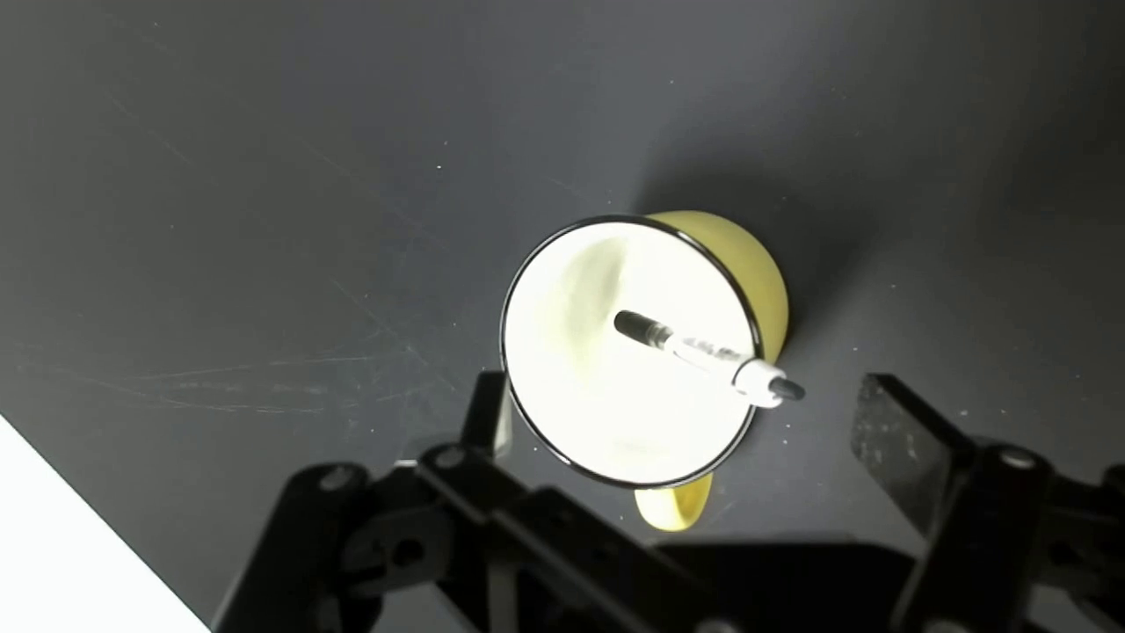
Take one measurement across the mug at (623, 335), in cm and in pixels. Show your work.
Real size ≈ 9.4 cm
Opposite edges: (515, 276), (755, 408)
Size in the image = √((755 - 515)² + (408 - 276)²) = 274 px
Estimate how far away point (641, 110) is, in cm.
29.1
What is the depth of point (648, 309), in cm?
28.1
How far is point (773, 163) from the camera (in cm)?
27.2
